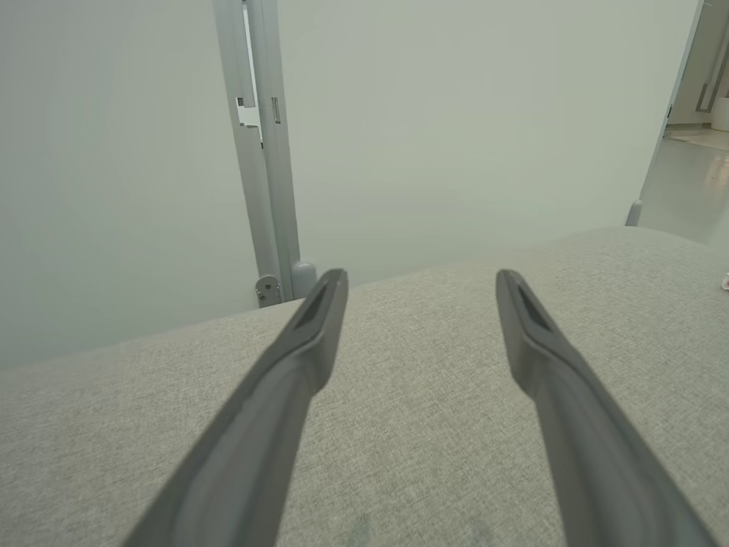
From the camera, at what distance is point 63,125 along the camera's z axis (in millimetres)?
440

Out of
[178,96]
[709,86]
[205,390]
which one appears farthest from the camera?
[709,86]

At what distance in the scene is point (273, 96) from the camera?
1.703 feet

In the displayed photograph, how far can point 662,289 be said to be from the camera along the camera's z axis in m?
0.312

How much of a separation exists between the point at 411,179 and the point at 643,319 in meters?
0.459

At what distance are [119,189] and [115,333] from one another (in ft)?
0.686

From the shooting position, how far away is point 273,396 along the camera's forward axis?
0.070 meters

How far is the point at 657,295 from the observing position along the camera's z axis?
30.3 cm

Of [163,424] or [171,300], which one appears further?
[171,300]

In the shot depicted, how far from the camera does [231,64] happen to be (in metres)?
0.477

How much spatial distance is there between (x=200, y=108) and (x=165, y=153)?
0.238 ft

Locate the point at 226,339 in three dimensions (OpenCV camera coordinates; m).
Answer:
(-0.098, 0.048, 0.283)

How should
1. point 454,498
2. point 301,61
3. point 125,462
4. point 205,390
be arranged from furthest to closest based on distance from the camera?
point 301,61 → point 205,390 → point 125,462 → point 454,498

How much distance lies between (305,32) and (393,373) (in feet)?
1.567

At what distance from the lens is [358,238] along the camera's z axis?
67.0cm

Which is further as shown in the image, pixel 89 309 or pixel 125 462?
pixel 89 309

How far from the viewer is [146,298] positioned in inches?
22.16

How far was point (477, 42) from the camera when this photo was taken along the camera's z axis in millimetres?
589

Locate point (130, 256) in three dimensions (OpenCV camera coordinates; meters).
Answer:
(-0.309, -0.023, 0.529)

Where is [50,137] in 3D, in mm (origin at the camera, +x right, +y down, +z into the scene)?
(-349, -153, 440)

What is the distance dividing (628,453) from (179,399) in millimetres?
231

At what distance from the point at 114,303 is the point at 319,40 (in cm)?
45.8

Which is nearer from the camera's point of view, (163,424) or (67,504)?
(67,504)
